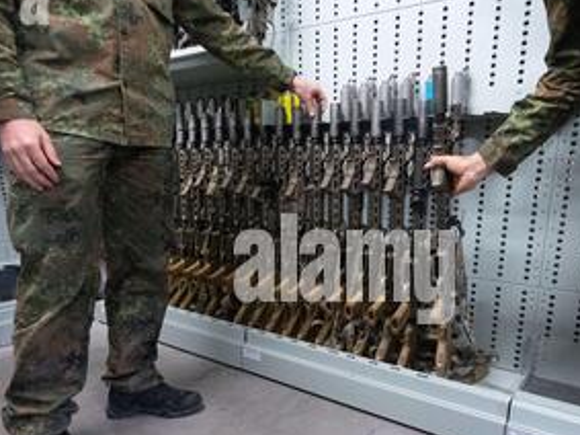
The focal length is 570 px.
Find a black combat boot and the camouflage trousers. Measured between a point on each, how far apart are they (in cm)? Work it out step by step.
Black combat boot: pixel (154, 403), depth ≈ 159.2 cm
Camouflage trousers: pixel (68, 278), depth ≈ 123.3 cm
Gap across the image ≈ 34.6 cm
Depth gap = 159.2 − 123.3 = 35.9 cm
Total distance = √(gap across the image² + depth gap²) = √(34.6² + 35.9²) = 49.9 cm
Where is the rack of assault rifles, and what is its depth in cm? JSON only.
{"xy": [326, 200], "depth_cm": 175.2}
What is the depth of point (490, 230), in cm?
164.6
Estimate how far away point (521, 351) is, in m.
1.663
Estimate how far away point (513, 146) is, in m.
1.170
